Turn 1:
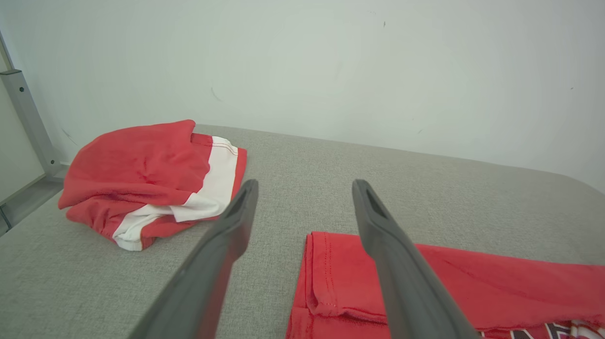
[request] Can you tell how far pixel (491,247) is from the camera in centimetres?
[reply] approx. 27.1cm
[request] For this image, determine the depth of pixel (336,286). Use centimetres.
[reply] approx. 19.9cm
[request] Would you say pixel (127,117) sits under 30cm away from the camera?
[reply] no
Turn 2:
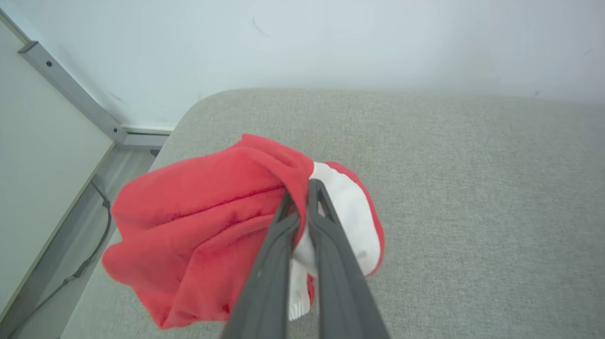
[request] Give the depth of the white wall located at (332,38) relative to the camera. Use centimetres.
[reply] approx. 39.3cm
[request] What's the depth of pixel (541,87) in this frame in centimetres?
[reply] approx. 40.6cm
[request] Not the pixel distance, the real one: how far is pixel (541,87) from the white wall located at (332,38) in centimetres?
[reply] approx. 38.9cm
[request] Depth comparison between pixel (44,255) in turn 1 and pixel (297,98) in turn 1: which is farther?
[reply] pixel (297,98) in turn 1
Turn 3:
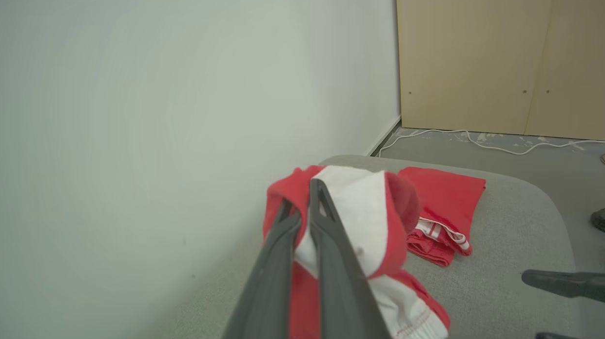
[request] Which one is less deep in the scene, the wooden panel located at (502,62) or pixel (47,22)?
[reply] pixel (47,22)
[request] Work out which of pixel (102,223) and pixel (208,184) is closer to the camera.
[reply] pixel (102,223)
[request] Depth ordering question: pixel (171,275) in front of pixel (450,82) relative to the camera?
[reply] yes
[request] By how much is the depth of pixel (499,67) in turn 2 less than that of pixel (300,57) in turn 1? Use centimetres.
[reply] 15.9cm
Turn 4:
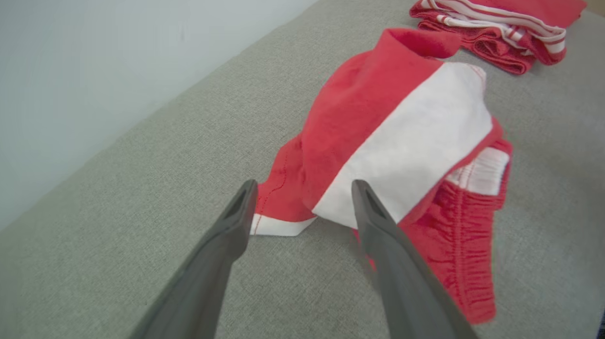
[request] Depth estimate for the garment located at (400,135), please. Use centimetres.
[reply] approx. 10.7cm
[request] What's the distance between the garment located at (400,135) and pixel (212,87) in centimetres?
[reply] approx. 26.6cm
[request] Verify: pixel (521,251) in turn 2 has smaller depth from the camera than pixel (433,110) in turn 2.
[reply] yes
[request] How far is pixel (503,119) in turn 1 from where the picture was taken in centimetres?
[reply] approx. 62.3cm
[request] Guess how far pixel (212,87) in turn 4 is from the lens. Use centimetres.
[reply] approx. 30.0cm
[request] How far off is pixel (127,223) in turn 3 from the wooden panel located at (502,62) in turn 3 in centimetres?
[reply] approx. 144.4cm
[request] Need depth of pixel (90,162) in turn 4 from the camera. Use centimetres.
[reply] approx. 27.0cm
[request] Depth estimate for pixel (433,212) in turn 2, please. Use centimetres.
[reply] approx. 20.3cm
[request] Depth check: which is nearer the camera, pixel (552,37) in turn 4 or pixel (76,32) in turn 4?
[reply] pixel (552,37) in turn 4
